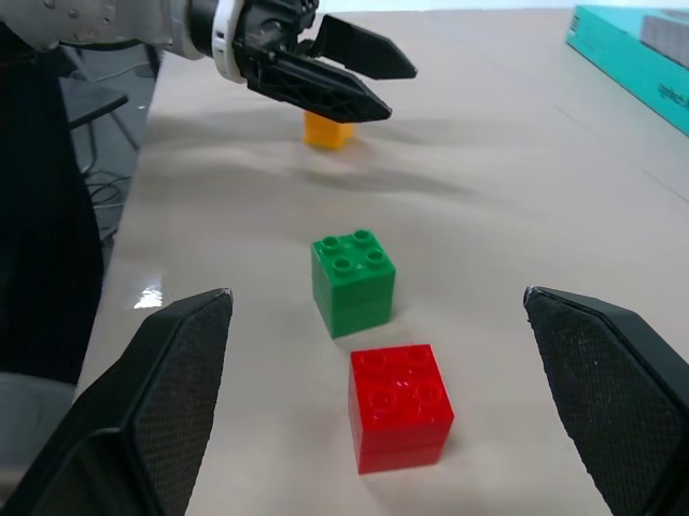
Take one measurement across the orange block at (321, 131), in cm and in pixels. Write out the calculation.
Physical size ≈ 3.3 cm
Edges: (305, 127), (346, 139)
Size in the image = √((346 − 305)² + (139 − 127)²) = 43 px
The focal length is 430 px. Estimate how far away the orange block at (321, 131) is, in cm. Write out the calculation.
Depth = focal length × physical size / size in the image = 430 × 3.3 / 43 = 33.0 cm
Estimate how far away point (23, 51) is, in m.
0.265
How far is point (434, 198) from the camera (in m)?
0.284
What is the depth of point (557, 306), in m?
0.088
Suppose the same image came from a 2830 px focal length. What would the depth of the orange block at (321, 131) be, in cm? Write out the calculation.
Depth = focal length × physical size / size in the image = 2830 × 3.3 / 43 = 217.2 cm
